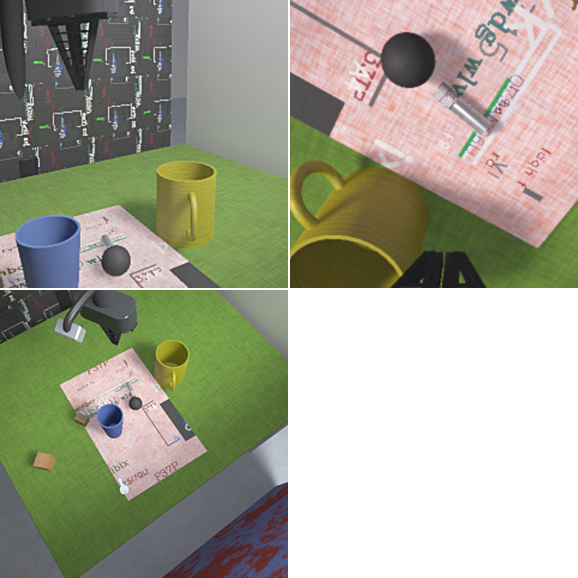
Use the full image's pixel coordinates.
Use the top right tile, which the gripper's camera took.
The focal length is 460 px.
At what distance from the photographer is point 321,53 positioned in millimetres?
378

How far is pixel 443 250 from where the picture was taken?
43.7 cm

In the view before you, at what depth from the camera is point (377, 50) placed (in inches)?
14.60

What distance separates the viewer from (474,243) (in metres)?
0.429

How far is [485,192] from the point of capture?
40.4cm

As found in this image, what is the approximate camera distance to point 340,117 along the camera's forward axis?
397 mm

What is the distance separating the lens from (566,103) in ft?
1.192

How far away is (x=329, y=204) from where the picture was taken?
0.365 meters

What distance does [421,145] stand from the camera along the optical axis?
396mm
